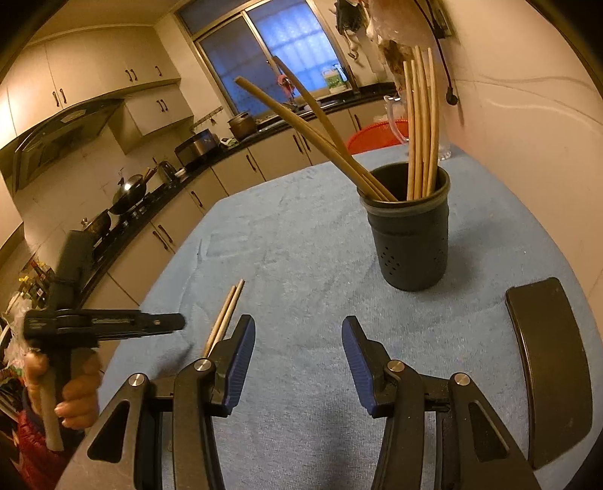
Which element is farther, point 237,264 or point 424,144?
point 237,264

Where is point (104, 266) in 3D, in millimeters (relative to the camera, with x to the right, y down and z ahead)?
(-863, 27, 779)

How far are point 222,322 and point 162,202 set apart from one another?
119.4 centimetres

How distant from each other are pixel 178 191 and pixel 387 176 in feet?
4.625

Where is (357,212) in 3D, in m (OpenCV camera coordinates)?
(0.093, -0.073, 0.339)

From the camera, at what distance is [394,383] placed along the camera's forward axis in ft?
0.230

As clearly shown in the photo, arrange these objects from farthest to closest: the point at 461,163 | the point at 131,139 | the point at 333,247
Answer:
the point at 131,139 → the point at 461,163 → the point at 333,247

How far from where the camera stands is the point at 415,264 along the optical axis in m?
0.179

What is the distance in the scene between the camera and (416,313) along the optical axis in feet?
0.603

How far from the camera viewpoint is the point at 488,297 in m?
0.155

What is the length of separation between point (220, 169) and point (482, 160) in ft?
5.451

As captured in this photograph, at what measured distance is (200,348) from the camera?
25.7cm

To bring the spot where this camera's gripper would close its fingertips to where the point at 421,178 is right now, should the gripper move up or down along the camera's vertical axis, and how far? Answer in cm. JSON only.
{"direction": "up", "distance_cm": 11.0}

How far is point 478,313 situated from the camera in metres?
0.152

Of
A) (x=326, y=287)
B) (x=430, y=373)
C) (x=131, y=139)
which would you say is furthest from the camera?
(x=131, y=139)

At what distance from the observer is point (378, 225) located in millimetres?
176

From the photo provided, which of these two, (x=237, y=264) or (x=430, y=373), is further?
(x=237, y=264)

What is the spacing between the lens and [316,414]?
15.3 centimetres

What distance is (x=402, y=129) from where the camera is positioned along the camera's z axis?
76.2 centimetres

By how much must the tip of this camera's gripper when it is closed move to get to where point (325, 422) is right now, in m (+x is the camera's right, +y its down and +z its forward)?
(0.021, 0.088, 0.016)

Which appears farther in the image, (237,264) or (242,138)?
(242,138)

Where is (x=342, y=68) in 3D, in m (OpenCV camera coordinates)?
(0.381, -1.583, 1.386)

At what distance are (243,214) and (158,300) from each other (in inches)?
10.59

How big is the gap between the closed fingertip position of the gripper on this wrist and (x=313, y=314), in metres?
0.106

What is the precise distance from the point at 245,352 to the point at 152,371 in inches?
10.31

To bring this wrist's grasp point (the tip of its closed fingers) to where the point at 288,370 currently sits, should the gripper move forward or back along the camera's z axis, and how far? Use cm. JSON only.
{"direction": "forward", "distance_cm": 6.6}

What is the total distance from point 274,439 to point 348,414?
0.209 ft
